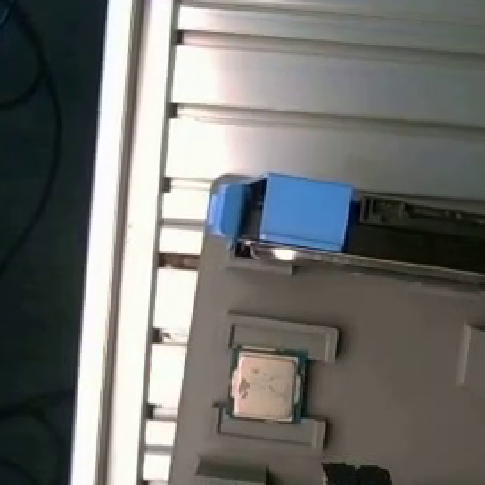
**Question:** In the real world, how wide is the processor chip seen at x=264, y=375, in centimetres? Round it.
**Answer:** 4

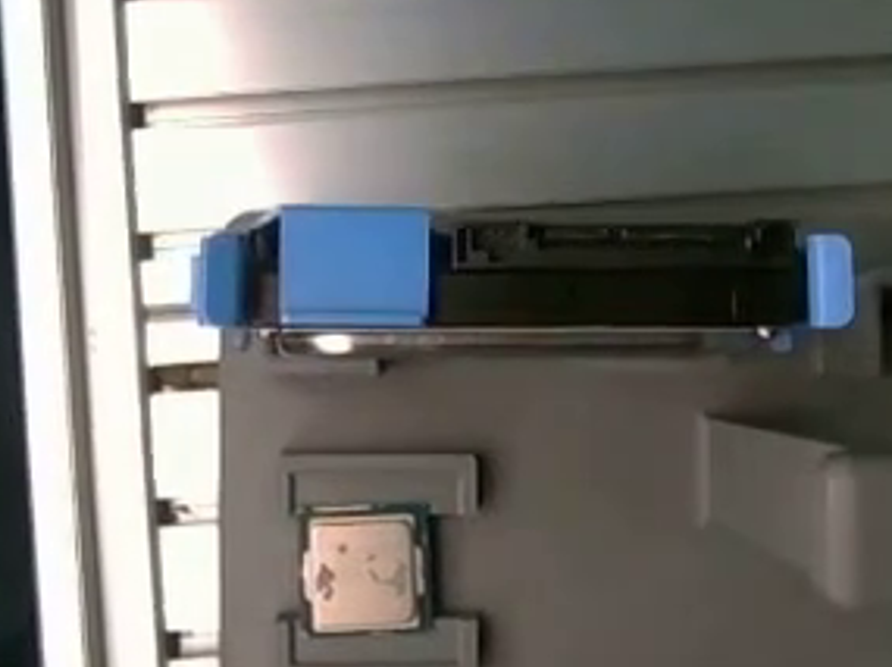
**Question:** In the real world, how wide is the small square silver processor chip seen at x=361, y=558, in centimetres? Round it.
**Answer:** 3

